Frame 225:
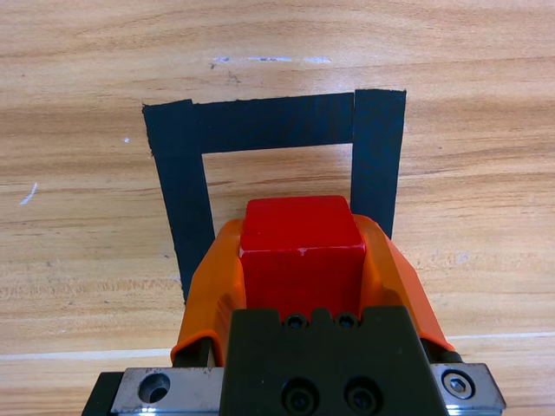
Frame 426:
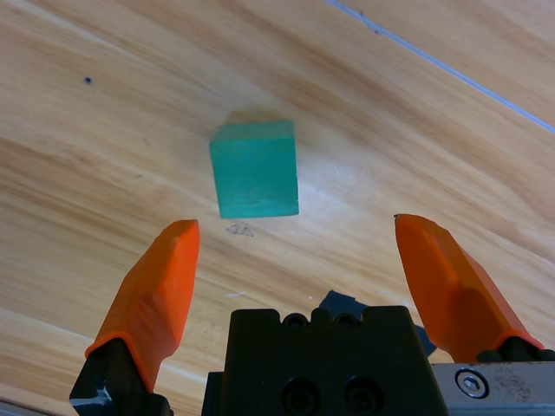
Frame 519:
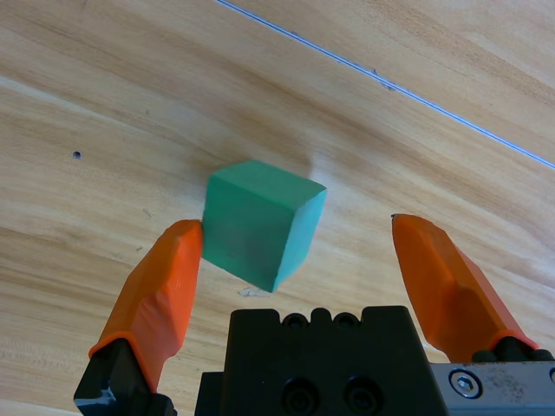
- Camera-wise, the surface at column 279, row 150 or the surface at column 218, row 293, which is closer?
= surface at column 279, row 150
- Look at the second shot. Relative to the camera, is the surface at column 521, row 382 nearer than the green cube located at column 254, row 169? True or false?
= true
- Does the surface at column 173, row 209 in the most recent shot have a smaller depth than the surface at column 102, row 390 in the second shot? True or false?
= false
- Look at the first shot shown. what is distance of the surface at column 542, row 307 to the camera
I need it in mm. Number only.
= 176
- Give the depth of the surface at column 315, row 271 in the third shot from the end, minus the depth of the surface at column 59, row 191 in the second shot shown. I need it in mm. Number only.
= -105
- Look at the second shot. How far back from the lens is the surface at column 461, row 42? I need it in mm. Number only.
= 172
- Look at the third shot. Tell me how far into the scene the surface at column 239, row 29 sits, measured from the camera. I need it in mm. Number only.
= 148
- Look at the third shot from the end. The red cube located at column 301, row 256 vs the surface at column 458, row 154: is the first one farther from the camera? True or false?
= false
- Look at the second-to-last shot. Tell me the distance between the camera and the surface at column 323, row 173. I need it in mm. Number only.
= 205
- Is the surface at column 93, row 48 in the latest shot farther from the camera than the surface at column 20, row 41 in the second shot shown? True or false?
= false
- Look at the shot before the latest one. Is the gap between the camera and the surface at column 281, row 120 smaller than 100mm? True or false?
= false
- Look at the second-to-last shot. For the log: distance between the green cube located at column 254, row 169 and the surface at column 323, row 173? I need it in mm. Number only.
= 56
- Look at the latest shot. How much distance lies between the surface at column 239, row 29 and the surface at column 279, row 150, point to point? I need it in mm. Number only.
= 58
